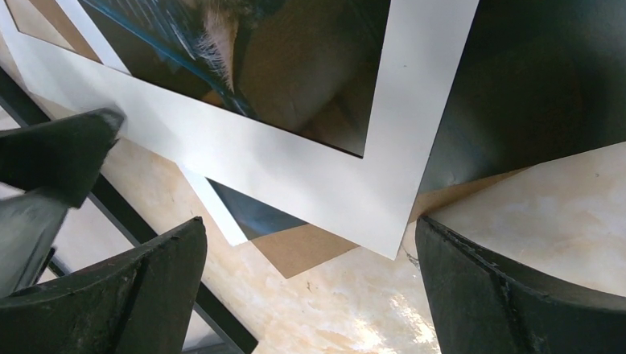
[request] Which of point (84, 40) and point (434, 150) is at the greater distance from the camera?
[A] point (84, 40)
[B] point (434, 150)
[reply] A
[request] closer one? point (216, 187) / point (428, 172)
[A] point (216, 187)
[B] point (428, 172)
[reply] B
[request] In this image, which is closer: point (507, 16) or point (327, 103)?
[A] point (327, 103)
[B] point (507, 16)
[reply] B
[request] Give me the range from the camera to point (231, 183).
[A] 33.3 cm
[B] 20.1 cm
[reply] B
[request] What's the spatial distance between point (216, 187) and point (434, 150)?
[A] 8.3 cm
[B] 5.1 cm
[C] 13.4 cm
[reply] C
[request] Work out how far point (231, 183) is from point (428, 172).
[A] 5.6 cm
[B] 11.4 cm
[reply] B
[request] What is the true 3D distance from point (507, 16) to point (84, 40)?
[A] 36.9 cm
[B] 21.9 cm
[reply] B
